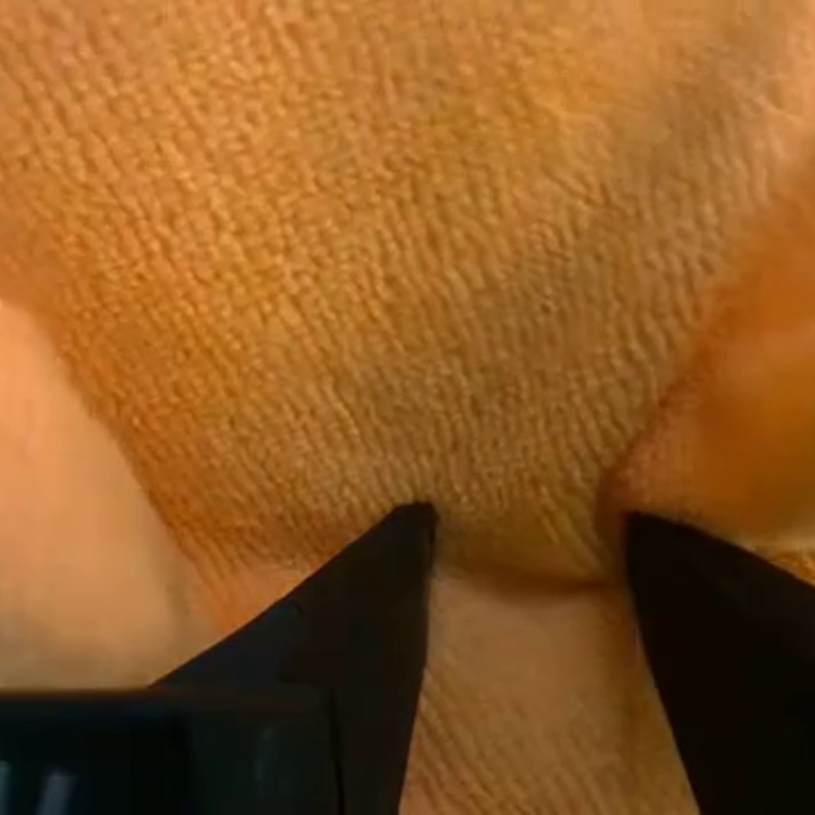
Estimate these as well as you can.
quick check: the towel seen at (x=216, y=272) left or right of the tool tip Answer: left
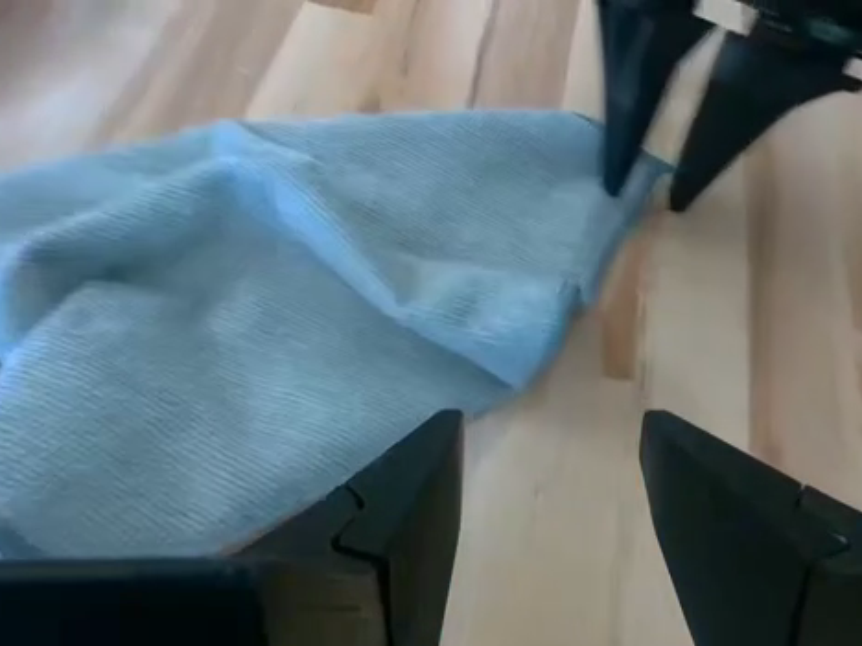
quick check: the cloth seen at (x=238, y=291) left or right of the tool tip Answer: left
